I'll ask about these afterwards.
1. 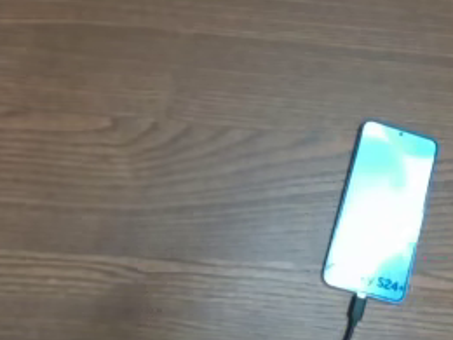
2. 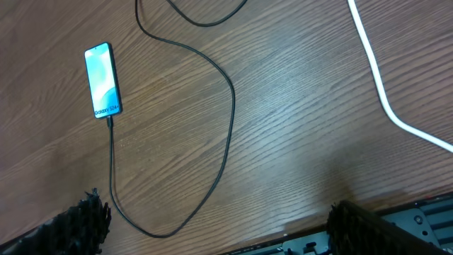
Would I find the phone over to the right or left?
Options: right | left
left
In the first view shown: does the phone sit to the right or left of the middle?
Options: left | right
right
